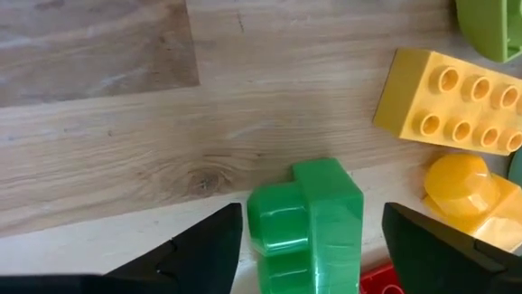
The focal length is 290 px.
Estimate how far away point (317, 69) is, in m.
0.11
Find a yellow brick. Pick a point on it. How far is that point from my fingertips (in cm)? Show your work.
Where the fingertips would meet: at (317, 216), depth ~ 11.0 cm
Yellow brick: at (454, 104), depth ~ 11.0 cm
Ahead = object depth - fingertip depth = 11.0 - 11.0 = 0.0 cm
Right of the fingertips ~ 5.2 cm
Down from the fingertips ~ -4.2 cm
Distance = sqrt(ahead**2 + right**2 + down**2) = sqrt(0.0**2 + 5.2**2 + (-4.2)**2) = 6.7 cm
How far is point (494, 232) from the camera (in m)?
0.13
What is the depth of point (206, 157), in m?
0.11
